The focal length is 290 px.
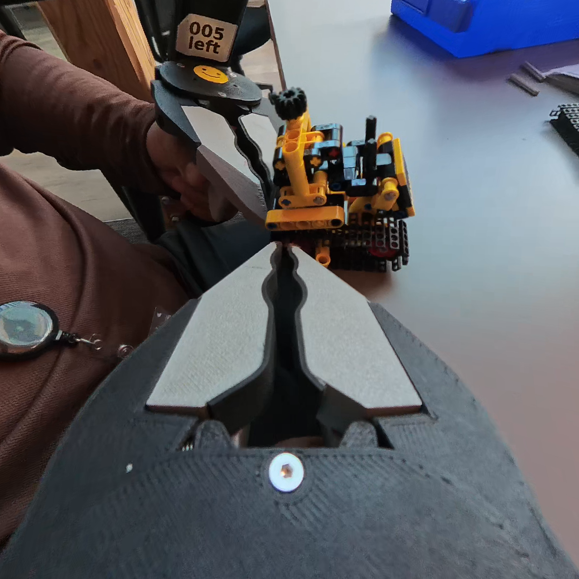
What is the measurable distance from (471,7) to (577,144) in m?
0.176

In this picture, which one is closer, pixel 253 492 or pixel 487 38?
pixel 253 492

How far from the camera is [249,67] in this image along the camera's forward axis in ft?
6.924

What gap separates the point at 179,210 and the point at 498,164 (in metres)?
0.544

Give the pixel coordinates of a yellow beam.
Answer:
[303, 222]

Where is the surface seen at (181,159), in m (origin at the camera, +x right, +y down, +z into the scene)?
(-0.085, -0.103, 0.219)

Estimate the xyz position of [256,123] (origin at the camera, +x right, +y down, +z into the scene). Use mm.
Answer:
(-24, -117, 194)

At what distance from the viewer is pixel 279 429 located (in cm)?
13.6

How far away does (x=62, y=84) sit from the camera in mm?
260

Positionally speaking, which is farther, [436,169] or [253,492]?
[436,169]

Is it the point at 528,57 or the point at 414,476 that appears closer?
the point at 414,476

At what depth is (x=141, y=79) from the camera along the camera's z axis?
2.534 ft

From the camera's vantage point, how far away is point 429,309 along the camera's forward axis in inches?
5.88

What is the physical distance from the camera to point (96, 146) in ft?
0.899

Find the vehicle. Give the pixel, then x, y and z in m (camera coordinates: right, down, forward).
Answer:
(335, 190), at (0.021, -0.048, 0.134)

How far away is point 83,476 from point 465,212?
0.216m

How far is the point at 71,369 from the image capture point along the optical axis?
0.164 m

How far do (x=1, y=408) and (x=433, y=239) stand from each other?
0.245 meters

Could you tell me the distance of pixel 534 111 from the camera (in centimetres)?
24.3
